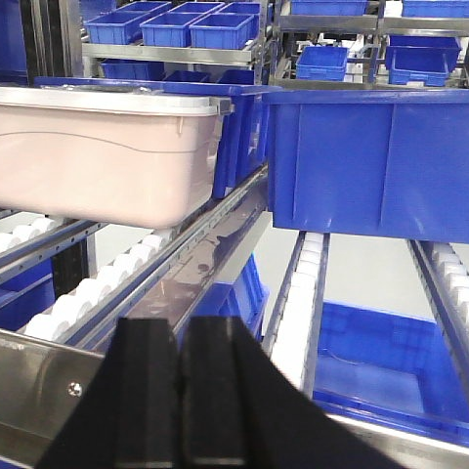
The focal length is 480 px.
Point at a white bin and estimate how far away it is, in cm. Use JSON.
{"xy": [128, 158], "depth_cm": 53.0}
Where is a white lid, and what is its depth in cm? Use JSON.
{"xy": [52, 98], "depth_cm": 52.3}
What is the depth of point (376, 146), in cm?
55.3
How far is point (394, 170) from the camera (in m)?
0.56
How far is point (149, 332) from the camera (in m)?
0.10
